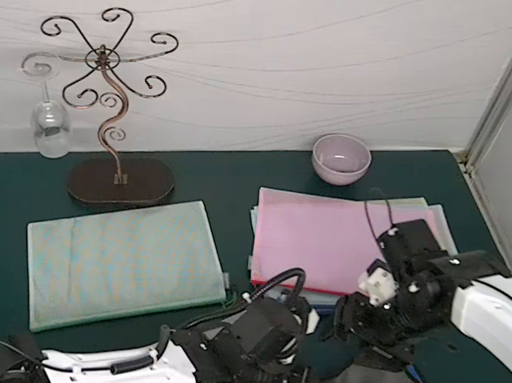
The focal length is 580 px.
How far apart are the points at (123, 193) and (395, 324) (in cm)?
61.0
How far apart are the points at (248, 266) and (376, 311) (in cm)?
32.8
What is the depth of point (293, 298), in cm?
74.7
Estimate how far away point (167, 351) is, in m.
0.605
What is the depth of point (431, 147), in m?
1.204
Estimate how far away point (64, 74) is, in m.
0.899
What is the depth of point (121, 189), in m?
1.173
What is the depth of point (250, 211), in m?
1.148
